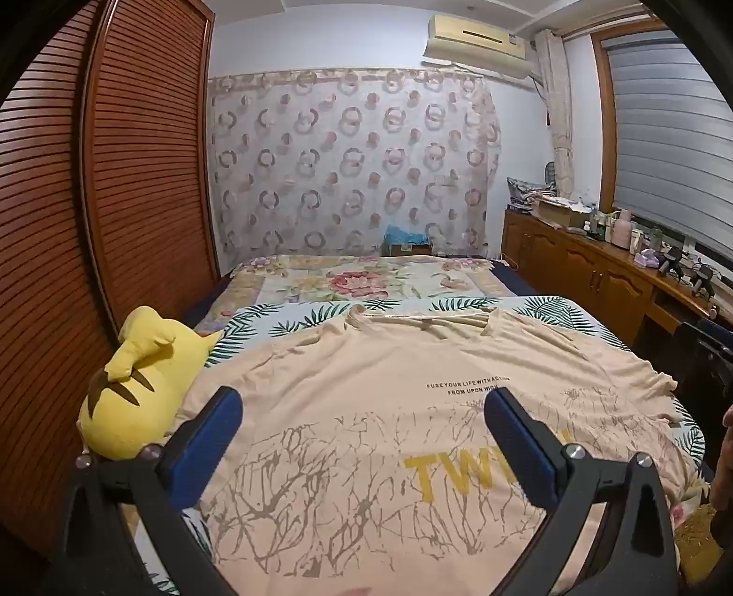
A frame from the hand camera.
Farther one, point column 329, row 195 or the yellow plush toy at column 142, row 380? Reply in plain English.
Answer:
Point column 329, row 195 lies farther out.
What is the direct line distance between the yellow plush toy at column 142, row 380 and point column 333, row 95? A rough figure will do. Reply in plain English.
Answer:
Somewhere around 214cm.
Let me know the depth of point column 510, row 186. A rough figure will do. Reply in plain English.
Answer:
Depth: 212cm.
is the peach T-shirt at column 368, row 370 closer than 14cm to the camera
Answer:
no
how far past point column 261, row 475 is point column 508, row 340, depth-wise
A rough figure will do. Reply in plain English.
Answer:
By about 19cm.
